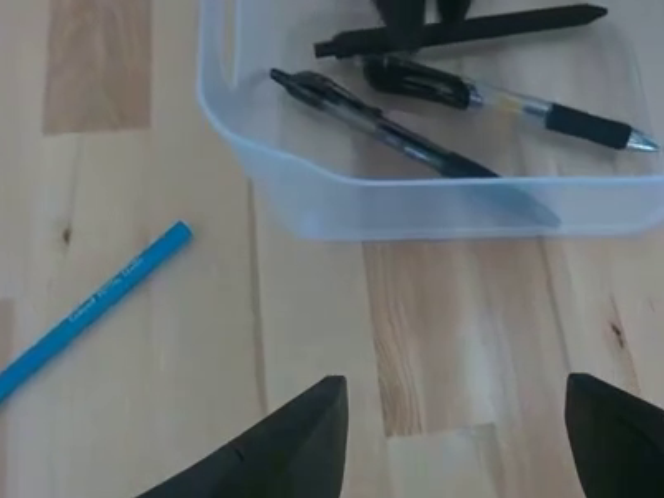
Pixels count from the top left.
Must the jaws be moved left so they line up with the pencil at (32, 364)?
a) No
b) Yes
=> b) Yes
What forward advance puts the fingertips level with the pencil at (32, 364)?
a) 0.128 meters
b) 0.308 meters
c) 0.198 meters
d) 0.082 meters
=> d) 0.082 meters
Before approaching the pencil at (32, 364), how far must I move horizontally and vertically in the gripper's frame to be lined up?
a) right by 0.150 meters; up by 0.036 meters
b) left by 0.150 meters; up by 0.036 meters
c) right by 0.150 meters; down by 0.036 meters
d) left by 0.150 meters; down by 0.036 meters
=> d) left by 0.150 meters; down by 0.036 meters
